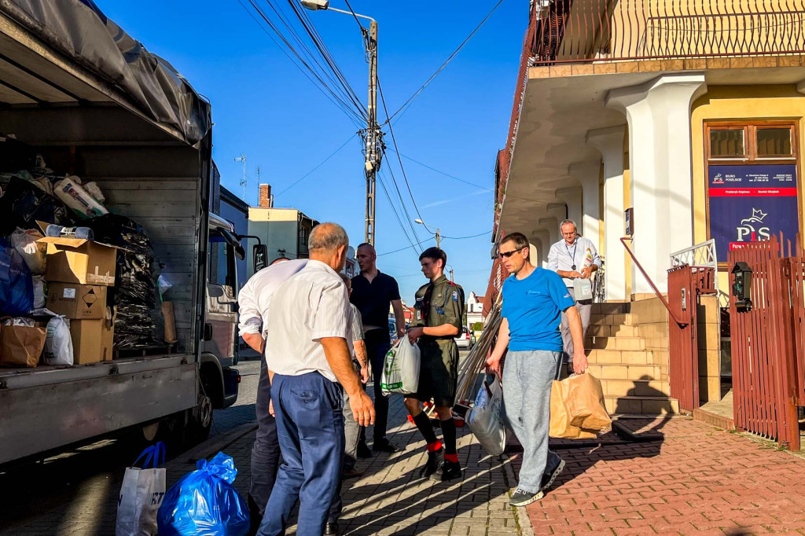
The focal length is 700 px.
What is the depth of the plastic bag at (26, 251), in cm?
504.7
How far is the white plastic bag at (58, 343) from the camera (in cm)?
486.3
